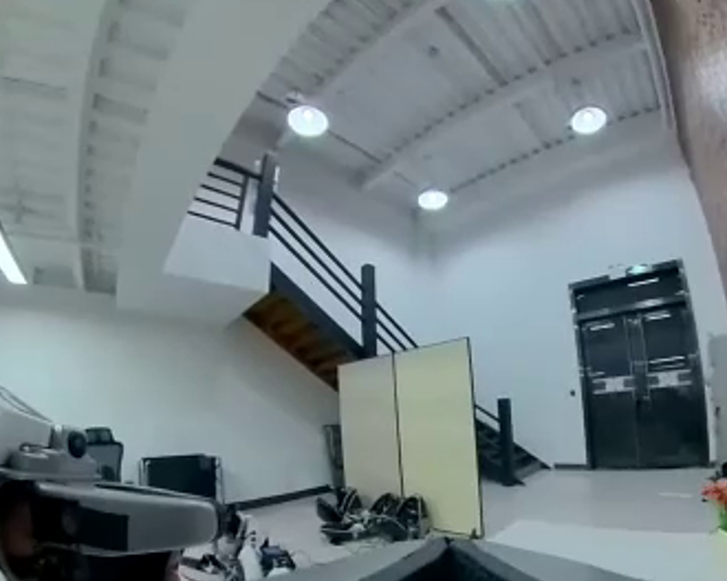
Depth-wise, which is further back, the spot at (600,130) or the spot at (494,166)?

spot at (494,166)

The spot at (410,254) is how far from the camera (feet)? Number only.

24

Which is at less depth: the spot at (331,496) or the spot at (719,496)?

spot at (719,496)

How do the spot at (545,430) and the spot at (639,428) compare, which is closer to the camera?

spot at (639,428)

